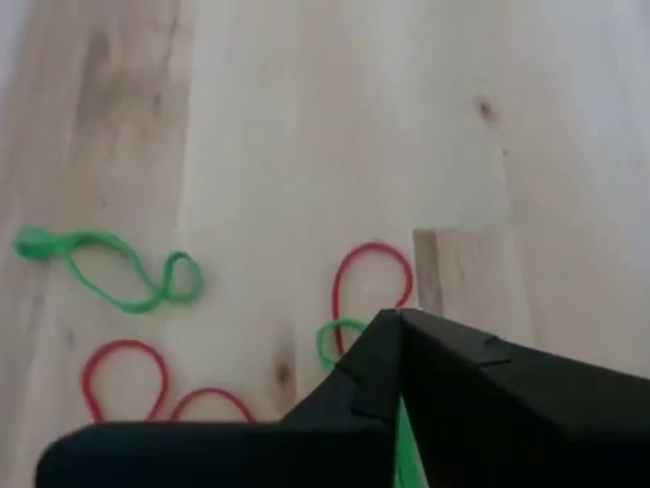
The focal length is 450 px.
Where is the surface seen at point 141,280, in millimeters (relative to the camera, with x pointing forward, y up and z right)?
(166, -13, -65)

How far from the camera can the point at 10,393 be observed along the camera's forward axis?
0.498 ft

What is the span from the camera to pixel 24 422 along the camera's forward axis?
149 mm

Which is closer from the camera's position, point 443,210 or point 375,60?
point 443,210

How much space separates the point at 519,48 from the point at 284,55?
0.367ft

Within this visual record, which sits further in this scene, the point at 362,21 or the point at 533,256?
the point at 362,21

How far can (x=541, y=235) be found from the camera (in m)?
0.181

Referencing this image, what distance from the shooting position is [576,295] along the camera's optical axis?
0.570 feet

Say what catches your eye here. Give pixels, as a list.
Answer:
- green strand [325,340]

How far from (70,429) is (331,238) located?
108 mm

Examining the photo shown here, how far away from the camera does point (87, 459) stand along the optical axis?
1.41 inches

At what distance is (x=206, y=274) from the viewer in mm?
168

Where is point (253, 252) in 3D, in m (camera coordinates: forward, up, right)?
(0.172, -0.003, -0.026)

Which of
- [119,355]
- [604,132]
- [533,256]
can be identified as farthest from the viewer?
[604,132]

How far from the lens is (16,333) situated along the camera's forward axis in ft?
0.518

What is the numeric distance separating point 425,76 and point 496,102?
34 millimetres

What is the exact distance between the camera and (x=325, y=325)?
0.164m

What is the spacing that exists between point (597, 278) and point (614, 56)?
0.389 ft
